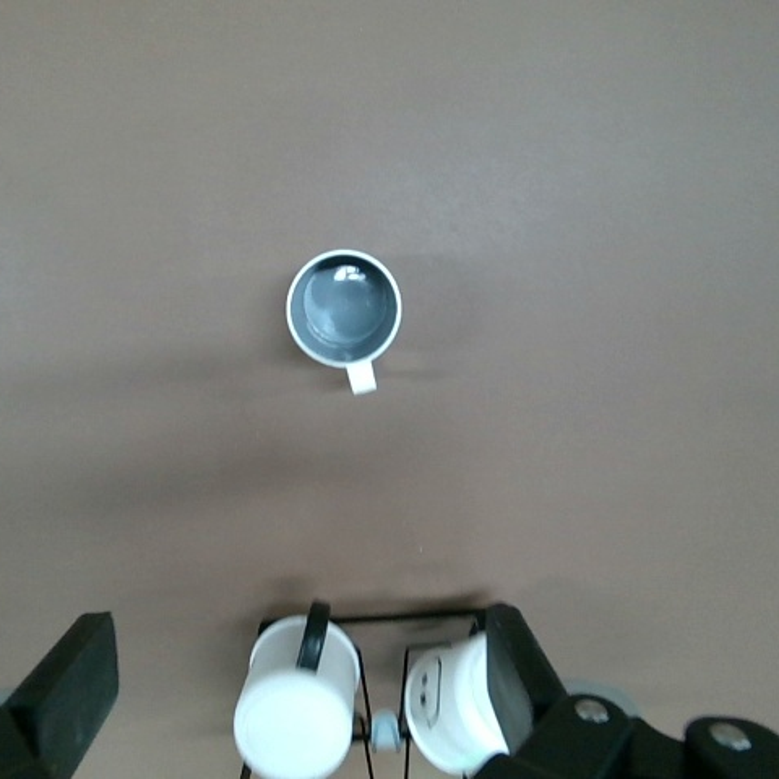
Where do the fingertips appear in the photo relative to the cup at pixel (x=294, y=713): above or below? Above.
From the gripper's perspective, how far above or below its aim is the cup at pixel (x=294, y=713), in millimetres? Down by 202 millimetres.
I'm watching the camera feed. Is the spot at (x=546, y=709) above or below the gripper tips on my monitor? Below.
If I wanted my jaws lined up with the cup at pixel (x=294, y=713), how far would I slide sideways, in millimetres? Left by 21 millimetres.
